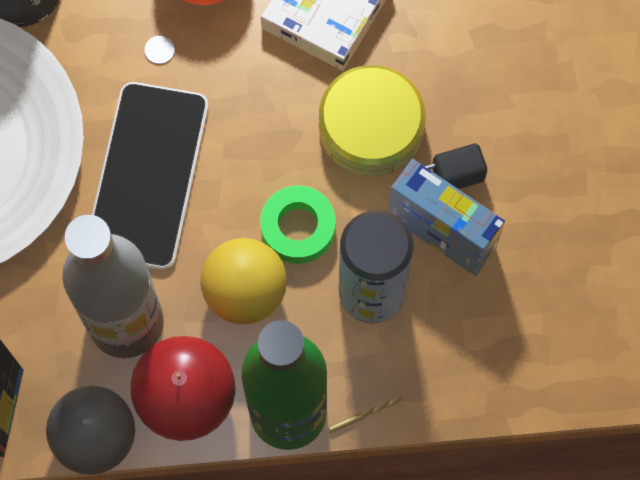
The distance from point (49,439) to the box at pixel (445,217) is 1 foot.
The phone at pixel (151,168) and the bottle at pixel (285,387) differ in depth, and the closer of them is the bottle.
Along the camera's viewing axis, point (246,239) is 4 feet out.
